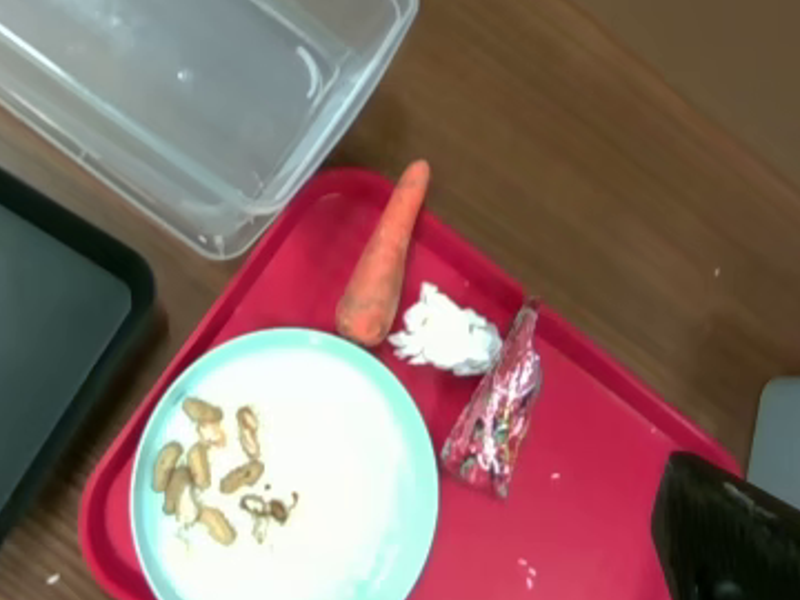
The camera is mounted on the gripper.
- From the camera's perspective, should a hand pushing the red snack wrapper sideways toward the gripper start on its left or right side?
= right
- With left and right reversed by mistake, which of the red snack wrapper or the carrot would be picked as 'the one on the left'?
= the red snack wrapper
- If y increases upward from the bottom of the image, is the y of the red snack wrapper minus the y of the carrot positive or negative?
= negative
- Starting a slow upward pan at the bottom of the picture, which would a viewer see before the other: the carrot or the red snack wrapper?
= the red snack wrapper
